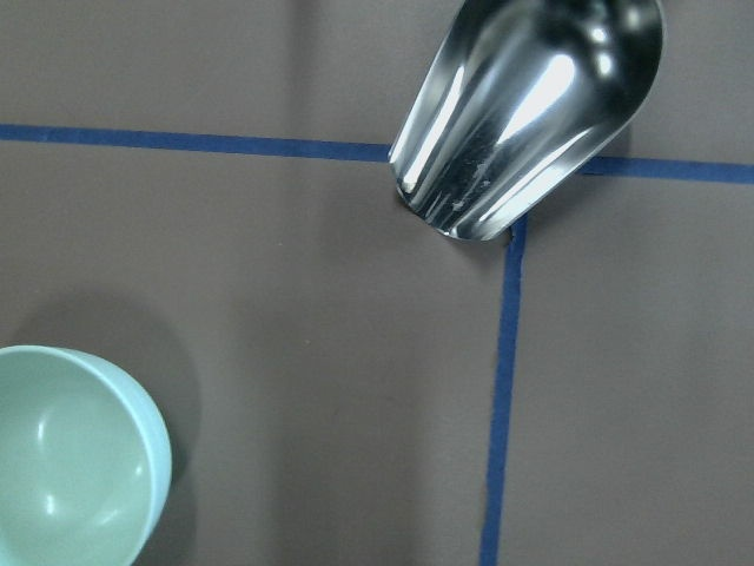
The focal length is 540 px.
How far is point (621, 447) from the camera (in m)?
0.294
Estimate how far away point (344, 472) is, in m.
0.316
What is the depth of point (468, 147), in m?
0.281
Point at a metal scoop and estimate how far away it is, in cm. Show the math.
Pixel: (535, 81)
Edges: (434, 59), (604, 143)
Apparent span = √((604 − 434)² + (143 − 59)²) = 190 px
Actual span ≈ 9.3 cm
Depth = focal length × actual span / apparent span = 540 × 9.3 / 190 = 26.4 cm
